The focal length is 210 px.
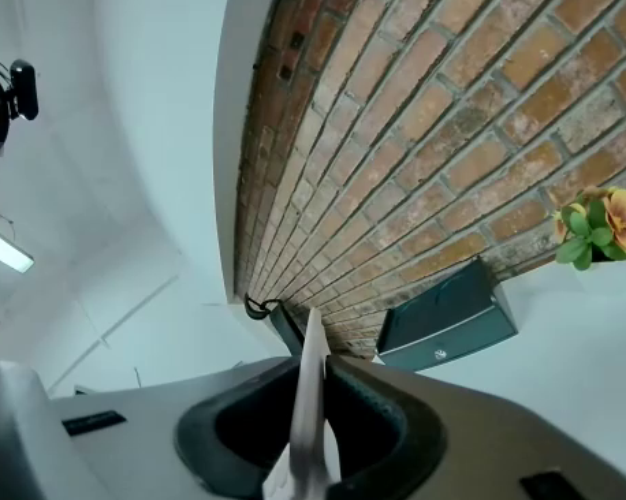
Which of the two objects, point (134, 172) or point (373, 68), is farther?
point (134, 172)

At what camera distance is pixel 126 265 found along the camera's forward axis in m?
2.17

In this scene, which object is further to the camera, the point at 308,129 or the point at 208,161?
the point at 208,161

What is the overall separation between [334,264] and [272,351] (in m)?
2.13

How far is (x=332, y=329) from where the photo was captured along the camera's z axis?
1.07 m

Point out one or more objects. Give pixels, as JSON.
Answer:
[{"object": "calculator", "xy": [309, 421]}]

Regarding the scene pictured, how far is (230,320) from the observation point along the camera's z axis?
2370 millimetres

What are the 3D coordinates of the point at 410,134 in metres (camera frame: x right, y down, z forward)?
(0.170, -0.203, 0.316)

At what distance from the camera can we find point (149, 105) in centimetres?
58.3

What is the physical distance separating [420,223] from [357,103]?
0.27m

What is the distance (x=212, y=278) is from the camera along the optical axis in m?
1.78

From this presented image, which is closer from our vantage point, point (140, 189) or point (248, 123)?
point (248, 123)

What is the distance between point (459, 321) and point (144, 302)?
297.1 centimetres

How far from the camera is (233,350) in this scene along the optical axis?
2231 mm

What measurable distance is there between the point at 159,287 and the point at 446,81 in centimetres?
299.9

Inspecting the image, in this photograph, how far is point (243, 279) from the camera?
1.67 meters

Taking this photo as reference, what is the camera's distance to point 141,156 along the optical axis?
1122 millimetres

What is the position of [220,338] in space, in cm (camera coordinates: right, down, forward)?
(-110.5, 104.9, 224.7)
